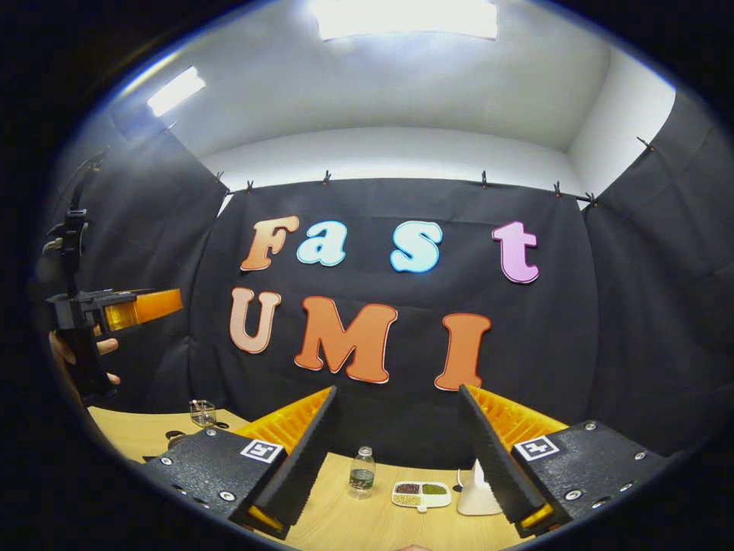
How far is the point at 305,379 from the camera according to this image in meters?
0.795

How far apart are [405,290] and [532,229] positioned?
591 mm

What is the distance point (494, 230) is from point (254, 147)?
2680 millimetres

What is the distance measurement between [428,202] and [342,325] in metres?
0.641

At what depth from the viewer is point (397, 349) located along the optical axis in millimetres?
769

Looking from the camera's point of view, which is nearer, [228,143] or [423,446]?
[423,446]

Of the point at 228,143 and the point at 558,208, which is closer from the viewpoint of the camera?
the point at 558,208

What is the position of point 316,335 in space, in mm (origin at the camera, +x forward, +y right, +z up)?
(836, -185, -240)

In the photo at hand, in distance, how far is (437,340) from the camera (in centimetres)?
74.9

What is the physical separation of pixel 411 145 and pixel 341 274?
1782mm

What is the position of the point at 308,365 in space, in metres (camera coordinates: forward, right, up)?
(0.807, -0.217, -0.360)

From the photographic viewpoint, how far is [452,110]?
5.652 feet

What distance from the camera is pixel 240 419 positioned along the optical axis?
728mm

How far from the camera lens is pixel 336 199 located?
3.436 ft

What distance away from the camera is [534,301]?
70.4 centimetres

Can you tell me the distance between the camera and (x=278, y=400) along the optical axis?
785 millimetres

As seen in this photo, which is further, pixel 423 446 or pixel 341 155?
pixel 341 155
